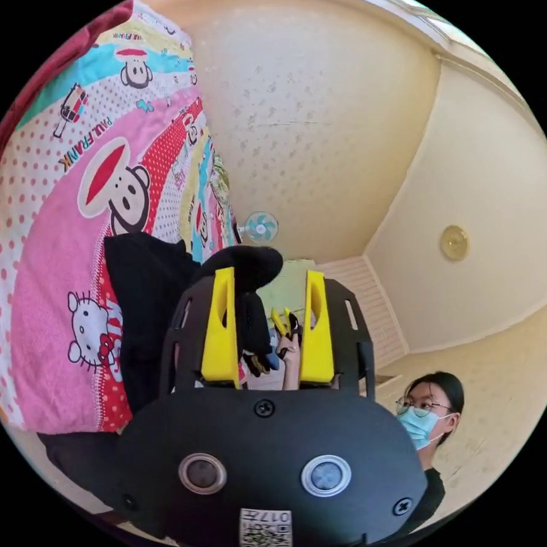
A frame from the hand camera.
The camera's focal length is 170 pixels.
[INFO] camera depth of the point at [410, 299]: 2.3 m.
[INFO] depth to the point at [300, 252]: 2.8 m.
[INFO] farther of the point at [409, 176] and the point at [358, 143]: The point at [409, 176].
